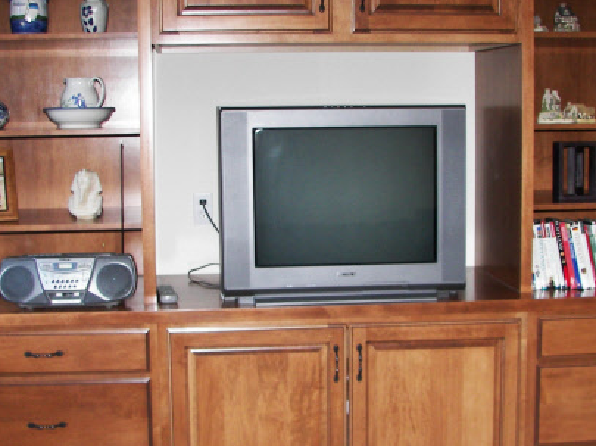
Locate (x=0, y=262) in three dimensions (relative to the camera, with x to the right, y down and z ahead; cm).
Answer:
(-94, 13, 264)

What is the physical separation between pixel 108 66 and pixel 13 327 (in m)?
0.94

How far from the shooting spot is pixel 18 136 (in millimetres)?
2473

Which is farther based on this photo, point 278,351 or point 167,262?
point 167,262

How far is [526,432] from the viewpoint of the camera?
2.57 m

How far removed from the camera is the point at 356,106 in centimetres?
251

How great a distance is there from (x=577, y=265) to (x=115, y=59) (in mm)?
1668

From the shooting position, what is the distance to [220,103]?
2.85 m

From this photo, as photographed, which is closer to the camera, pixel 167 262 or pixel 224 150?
pixel 224 150

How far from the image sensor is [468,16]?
2.49 metres

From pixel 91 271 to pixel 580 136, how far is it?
1.76 metres

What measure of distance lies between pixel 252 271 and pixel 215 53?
81 centimetres

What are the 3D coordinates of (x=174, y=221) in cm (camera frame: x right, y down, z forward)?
(-43, -1, 290)

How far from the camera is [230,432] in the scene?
98.4 inches

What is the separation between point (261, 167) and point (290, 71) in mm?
514

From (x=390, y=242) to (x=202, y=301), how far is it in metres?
0.61

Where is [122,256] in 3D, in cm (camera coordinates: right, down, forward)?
(-52, 10, 248)

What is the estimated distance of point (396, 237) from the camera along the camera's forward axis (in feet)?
8.49

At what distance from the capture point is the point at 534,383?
2.56m

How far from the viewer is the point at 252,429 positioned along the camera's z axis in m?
2.50
